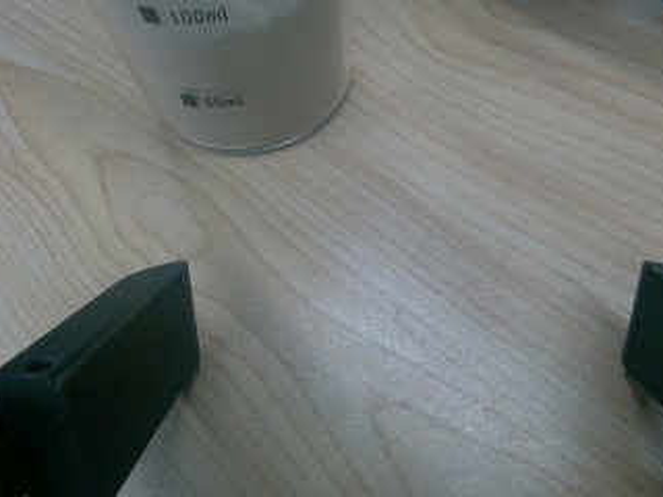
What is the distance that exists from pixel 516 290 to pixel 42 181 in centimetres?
12.1

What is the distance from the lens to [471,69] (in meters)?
0.127

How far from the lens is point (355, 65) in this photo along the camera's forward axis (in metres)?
0.131

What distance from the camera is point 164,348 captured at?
0.075 metres

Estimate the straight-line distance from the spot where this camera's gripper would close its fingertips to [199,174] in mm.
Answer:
59

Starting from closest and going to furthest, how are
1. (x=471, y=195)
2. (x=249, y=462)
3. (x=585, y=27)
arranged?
(x=249, y=462)
(x=471, y=195)
(x=585, y=27)

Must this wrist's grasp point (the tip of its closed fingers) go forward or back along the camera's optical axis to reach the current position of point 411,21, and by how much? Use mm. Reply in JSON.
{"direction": "forward", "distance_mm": 27}

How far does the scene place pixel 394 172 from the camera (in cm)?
11.3

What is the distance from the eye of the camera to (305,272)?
10.3cm

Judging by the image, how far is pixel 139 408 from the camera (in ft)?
0.228

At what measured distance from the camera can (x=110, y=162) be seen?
4.83 inches

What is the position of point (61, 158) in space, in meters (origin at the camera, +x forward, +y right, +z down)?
(0.125, -0.071, -0.024)

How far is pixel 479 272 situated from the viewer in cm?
9.9

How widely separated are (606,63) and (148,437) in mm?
146

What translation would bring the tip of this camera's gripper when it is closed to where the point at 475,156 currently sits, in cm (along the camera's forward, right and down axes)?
(0.2, 1.9, -3.2)

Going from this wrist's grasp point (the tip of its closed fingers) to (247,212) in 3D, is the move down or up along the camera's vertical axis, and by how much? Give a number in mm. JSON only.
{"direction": "up", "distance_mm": 17}

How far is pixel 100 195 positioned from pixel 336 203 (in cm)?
6.0

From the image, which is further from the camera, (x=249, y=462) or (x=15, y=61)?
(x=15, y=61)

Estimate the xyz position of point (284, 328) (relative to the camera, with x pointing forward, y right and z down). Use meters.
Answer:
(0.098, -0.010, 0.017)

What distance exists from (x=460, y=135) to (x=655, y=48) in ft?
0.229

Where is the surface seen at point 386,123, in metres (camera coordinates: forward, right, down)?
(0.120, 0.015, -0.034)

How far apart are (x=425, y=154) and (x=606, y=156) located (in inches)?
1.82

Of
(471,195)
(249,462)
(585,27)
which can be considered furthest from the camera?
(585,27)

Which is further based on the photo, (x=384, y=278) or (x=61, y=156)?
(x=61, y=156)

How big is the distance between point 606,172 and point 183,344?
105mm

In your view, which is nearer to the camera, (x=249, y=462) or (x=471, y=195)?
(x=249, y=462)

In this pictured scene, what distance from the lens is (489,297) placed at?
9.6 centimetres
